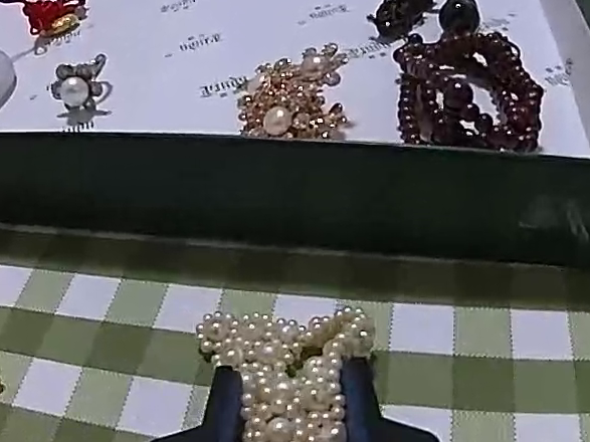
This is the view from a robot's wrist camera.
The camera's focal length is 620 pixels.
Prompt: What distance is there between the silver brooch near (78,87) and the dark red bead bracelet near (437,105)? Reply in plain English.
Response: Looks like 5.1 inches.

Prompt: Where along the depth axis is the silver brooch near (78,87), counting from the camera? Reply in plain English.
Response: The depth is 8.5 inches.

